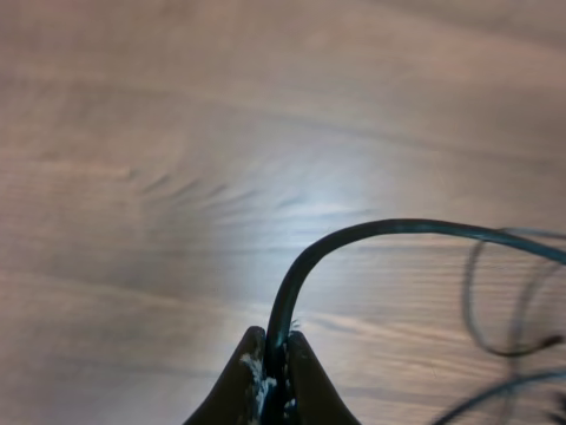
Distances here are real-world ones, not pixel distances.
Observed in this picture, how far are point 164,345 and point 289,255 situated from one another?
0.157m

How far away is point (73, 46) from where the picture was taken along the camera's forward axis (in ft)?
1.316

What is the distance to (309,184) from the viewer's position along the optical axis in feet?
1.394

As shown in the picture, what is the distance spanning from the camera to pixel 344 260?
0.422 meters

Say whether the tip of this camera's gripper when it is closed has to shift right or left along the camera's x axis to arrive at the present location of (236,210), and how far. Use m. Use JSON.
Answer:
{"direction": "left", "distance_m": 0.048}

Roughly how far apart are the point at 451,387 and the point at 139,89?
474mm

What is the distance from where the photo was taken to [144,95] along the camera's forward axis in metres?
0.407

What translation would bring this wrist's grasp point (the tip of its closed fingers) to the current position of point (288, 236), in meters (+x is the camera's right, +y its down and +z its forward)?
(0.007, -0.008, 0.320)

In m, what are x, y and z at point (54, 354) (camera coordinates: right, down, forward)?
(-0.223, 0.139, 0.370)

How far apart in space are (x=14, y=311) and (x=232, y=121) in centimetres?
28.9

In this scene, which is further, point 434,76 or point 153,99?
point 434,76

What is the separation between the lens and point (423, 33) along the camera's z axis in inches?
18.26

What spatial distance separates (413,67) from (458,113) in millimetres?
77

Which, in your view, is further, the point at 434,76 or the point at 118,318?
the point at 434,76

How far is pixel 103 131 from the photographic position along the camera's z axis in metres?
0.397

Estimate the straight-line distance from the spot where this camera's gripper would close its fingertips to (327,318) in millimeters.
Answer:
332

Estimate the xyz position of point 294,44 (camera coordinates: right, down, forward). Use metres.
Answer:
(0.013, -0.192, 0.438)

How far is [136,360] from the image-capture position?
0.381m

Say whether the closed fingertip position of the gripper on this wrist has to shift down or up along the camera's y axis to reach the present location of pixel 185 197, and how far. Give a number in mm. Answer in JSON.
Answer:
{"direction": "up", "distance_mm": 49}

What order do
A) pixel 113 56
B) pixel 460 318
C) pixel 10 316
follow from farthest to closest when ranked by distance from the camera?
pixel 460 318 → pixel 113 56 → pixel 10 316

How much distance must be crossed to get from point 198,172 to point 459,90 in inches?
12.87

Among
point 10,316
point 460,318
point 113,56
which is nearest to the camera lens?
point 10,316

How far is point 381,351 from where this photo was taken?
41.9 cm

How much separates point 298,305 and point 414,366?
0.486 ft

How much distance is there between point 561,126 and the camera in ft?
1.575

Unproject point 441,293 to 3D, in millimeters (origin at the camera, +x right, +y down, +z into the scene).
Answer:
(181, 92, 436)

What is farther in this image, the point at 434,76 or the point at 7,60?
the point at 434,76
